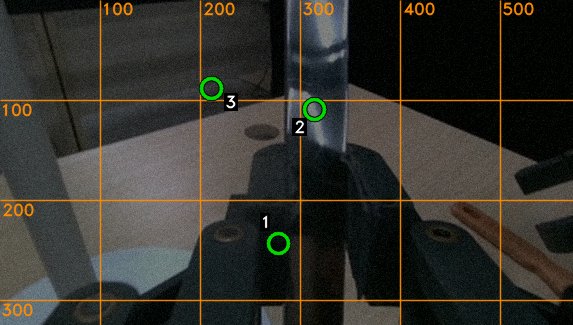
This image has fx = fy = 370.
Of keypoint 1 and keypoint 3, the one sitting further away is keypoint 3.
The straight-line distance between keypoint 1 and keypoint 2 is 3.9 centimetres.
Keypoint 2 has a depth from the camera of 10.0 centimetres.
